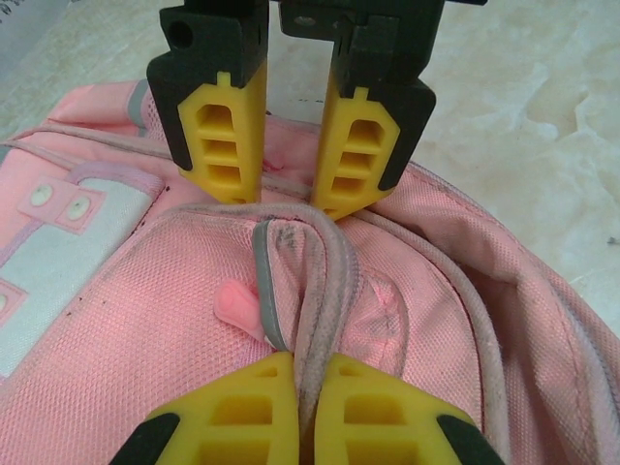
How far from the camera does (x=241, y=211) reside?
0.410 ft

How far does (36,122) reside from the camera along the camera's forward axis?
41.1cm

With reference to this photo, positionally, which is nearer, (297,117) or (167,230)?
(167,230)

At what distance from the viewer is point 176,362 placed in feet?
0.38

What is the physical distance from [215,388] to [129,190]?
0.15m

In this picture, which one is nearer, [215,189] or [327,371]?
[327,371]

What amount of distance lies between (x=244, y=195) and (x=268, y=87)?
0.661ft

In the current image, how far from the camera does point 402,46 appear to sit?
0.09 m

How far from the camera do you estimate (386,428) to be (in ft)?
0.20

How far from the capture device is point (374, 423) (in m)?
0.07

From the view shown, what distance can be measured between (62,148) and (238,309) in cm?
20.0

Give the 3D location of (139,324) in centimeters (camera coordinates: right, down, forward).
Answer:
(-5.4, 2.9, 12.5)

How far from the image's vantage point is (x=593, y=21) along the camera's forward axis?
0.767ft

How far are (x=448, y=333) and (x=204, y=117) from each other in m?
0.09

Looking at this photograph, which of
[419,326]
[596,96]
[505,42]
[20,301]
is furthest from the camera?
[505,42]

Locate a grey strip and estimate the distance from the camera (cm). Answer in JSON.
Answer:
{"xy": [264, 281], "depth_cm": 10.5}

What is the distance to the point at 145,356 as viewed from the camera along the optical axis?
0.12 m

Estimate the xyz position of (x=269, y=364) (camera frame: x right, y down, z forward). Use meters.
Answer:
(-0.007, 0.028, 0.084)
